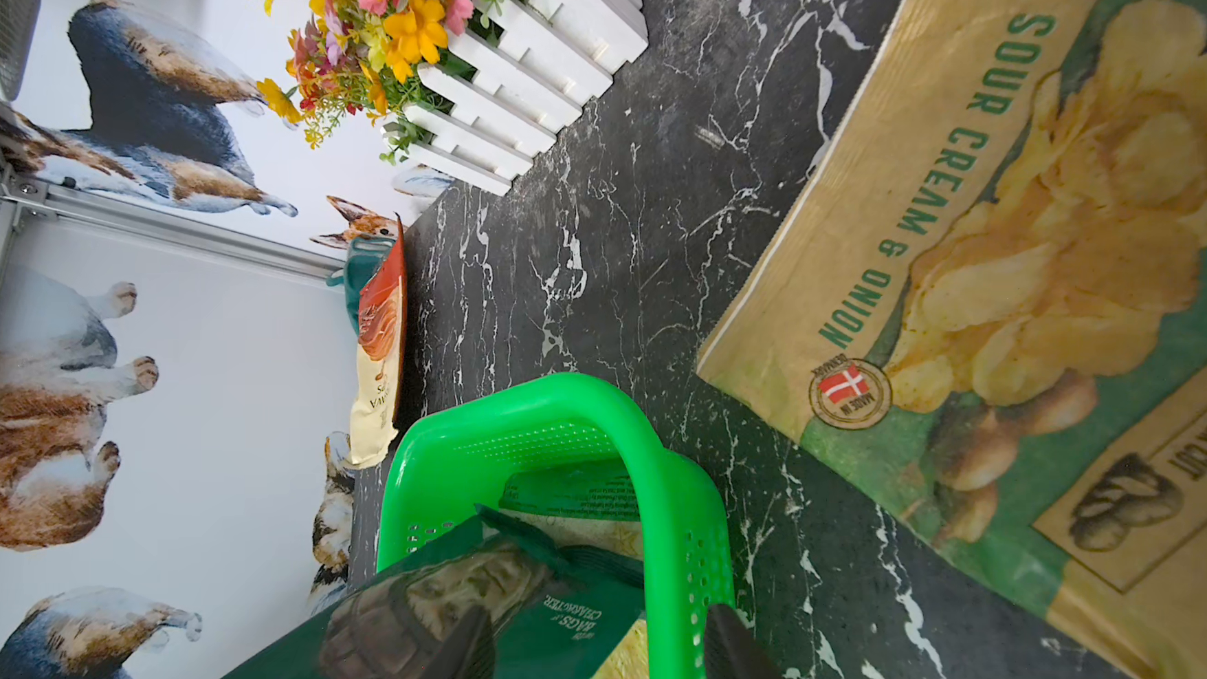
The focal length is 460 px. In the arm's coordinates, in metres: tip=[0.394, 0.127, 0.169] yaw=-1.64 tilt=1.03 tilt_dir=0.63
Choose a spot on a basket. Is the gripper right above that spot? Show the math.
Basket: at (561, 418)
Spot straight below the gripper: (866, 560)
Offset right in the picture ≈ -0.099 m
Offset up in the picture ≈ 0.057 m
Picture right, in the arm's axes = (cos(yaw), sin(yaw)) = (cos(-1.64), sin(-1.64)) = (-0.069, -0.998)
Picture up, in the arm's axes = (-sin(yaw), cos(yaw)) = (0.998, -0.069)
Move = offset right * picture right + offset up * picture up = -0.099 * (-0.069, -0.998) + 0.057 * (0.998, -0.069) = (0.064, 0.095) m
New position = tip + move = (0.394, 0.127) + (0.064, 0.095) = (0.458, 0.222) m
Length of the move = sqrt(0.064^2 + 0.095^2) = 0.115 m
Lined up (within 0.02 m)? 0.115 >= 0.02, so no
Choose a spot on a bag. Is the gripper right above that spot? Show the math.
Bag: at (1001, 320)
Spot straight below the gripper: (866, 560)
Offset right in the picture ≈ 0.061 m
Offset up in the picture ≈ 0.077 m
Picture right, in the arm's axes = (cos(yaw), sin(yaw)) = (cos(-1.64), sin(-1.64)) = (-0.069, -0.998)
Picture up, in the arm's axes = (-sin(yaw), cos(yaw)) = (0.998, -0.069)
Move = offset right * picture right + offset up * picture up = 0.061 * (-0.069, -0.998) + 0.077 * (0.998, -0.069) = (0.073, -0.066) m
New position = tip + move = (0.394, 0.127) + (0.073, -0.066) = (0.467, 0.061) m
Length of the move = sqrt(0.073^2 + (-0.066)^2) = 0.098 m
Lined up (within 0.02 m)? 0.098 >= 0.02, so no
